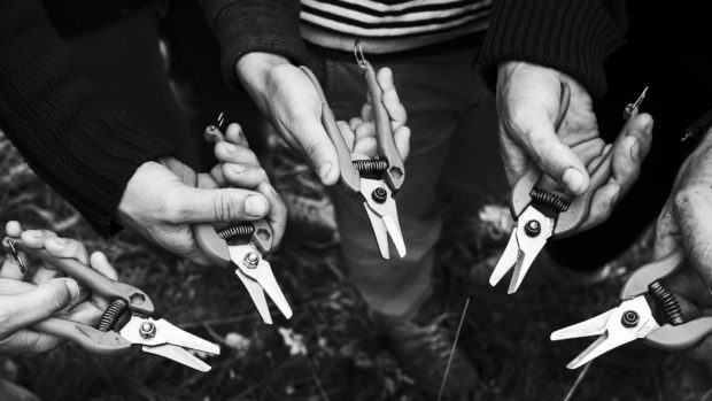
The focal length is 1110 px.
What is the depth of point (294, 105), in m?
0.85
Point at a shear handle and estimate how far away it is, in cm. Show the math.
Position in the image: (94, 279)
Endpoints: (12, 239), (153, 308)
Size in the image = √((153 − 12)² + (308 − 239)²) = 157 px
Actual size ≈ 11.8 cm
Distance from the camera = focal length × actual size / size in the image = 1110 × 11.8 / 157 = 83.4 cm
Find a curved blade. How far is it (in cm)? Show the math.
Position in the image: (178, 356)
Endpoints: (144, 346), (209, 367)
Size in the image = √((209 − 144)² + (367 − 346)²) = 68 px
Actual size ≈ 5.0 cm
Distance from the camera = focal length × actual size / size in the image = 1110 × 5.0 / 68 = 81.6 cm
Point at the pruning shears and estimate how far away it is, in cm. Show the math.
Position in the image: (376, 170)
Endpoints: (355, 44), (389, 257)
Size in the image = √((389 − 355)² + (257 − 44)²) = 216 px
Actual size ≈ 16.4 cm
Distance from the camera = focal length × actual size / size in the image = 1110 × 16.4 / 216 = 84.3 cm
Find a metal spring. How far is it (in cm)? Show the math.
Position in the image: (666, 302)
Endpoints: (652, 283), (681, 323)
Size in the image = √((681 − 652)² + (323 − 283)²) = 49 px
Actual size ≈ 3.5 cm
Distance from the camera = focal length × actual size / size in the image = 1110 × 3.5 / 49 = 79.3 cm
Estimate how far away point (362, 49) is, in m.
0.93
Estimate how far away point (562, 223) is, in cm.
83.5
